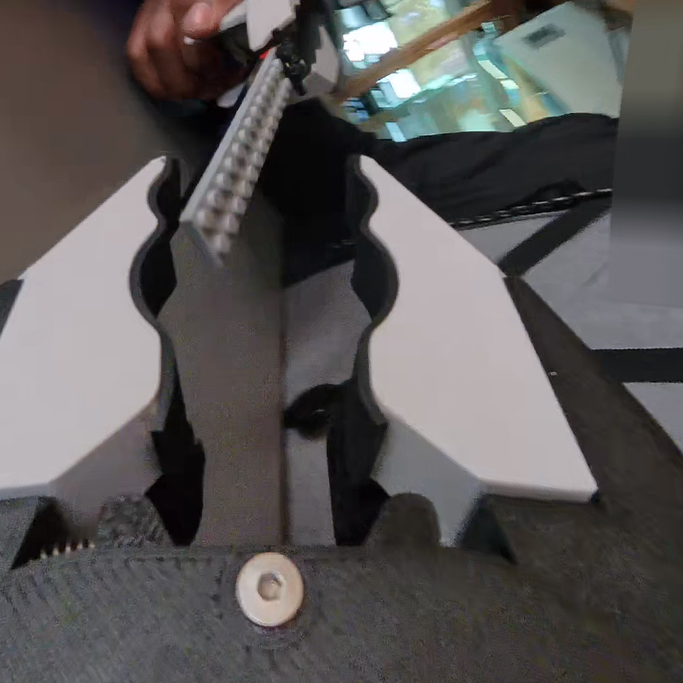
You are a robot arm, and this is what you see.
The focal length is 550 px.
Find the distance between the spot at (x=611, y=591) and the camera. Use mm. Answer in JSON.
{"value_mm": 65}
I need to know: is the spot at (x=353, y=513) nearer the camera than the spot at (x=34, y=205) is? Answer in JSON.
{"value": false}
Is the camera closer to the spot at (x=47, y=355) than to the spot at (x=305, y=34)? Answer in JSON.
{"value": true}
